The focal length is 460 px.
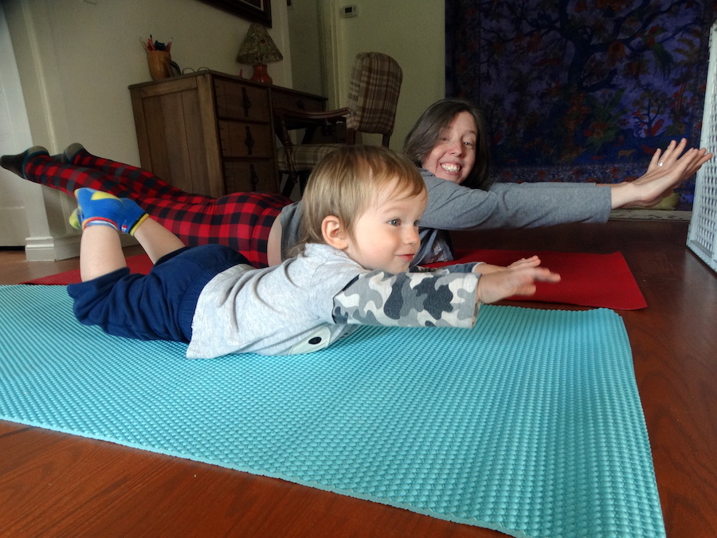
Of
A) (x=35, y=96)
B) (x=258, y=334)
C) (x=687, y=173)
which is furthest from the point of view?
(x=35, y=96)

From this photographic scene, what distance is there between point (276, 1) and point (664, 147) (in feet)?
9.25

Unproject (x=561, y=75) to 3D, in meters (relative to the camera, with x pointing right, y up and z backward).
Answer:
(1.46, 1.39, -3.33)

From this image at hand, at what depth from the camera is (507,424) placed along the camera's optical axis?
1.80 feet

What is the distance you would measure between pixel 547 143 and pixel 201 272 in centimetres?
320

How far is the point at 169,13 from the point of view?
2383 mm

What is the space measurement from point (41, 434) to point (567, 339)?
80 centimetres

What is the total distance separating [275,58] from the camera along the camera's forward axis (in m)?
2.82

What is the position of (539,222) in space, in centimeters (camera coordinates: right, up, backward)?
(46, 12, -117)

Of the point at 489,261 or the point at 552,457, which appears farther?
the point at 489,261

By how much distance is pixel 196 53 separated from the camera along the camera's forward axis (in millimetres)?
2545

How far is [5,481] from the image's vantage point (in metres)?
0.49

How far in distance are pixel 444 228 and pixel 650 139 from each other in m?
2.67

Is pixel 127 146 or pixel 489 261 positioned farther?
pixel 127 146

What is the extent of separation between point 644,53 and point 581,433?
11.5ft

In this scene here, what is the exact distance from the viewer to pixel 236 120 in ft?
7.44

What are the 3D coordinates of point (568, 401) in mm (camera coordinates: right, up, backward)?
(271, -171, -598)

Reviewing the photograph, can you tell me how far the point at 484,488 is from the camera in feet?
1.45

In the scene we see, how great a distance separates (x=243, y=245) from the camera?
139 centimetres

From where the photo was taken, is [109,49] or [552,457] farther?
[109,49]

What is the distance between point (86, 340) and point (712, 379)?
1068mm

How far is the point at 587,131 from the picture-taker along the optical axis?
3.30 meters

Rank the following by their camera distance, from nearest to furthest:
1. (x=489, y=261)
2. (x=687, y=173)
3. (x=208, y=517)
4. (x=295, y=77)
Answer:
1. (x=208, y=517)
2. (x=687, y=173)
3. (x=489, y=261)
4. (x=295, y=77)
